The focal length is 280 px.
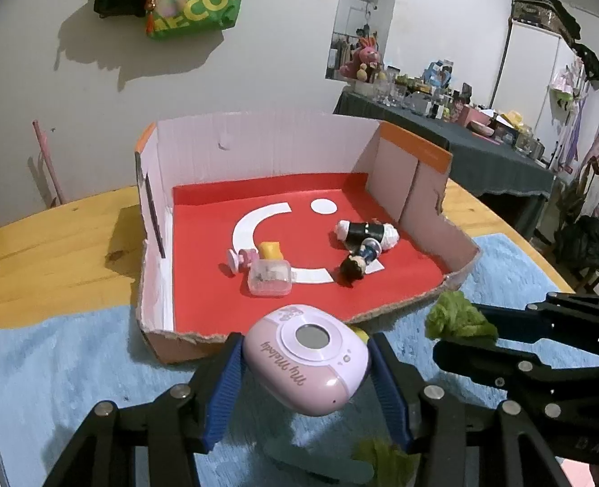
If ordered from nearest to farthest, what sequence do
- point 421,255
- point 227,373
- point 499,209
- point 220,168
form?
point 227,373
point 421,255
point 220,168
point 499,209

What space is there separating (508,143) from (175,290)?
5.266 ft

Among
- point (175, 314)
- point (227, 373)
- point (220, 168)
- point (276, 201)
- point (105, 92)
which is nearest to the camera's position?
point (227, 373)

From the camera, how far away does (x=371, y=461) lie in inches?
4.46

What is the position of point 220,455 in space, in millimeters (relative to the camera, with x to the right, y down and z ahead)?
(-46, 118, 118)

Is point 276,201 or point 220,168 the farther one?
point 276,201

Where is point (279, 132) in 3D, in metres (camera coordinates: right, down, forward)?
(-0.024, -0.127, 0.298)

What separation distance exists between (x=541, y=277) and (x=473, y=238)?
133mm

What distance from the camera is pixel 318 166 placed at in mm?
338

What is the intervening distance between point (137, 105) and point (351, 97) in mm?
897

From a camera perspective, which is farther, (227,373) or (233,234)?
(233,234)

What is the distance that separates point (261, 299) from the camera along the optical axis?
209mm

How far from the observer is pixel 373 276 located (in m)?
0.242

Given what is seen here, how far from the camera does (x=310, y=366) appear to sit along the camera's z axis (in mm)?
90

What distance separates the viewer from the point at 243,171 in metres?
0.311

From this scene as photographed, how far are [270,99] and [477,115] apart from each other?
3.363ft

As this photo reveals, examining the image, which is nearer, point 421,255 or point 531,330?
point 531,330

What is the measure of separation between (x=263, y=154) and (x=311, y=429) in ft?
0.909

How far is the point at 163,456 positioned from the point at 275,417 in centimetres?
11.2

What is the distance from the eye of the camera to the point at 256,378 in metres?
0.096

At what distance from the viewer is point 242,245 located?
262 millimetres

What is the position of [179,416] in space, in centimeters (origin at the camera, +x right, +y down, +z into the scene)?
(-3.5, 4.8, 6.2)

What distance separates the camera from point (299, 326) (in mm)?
104
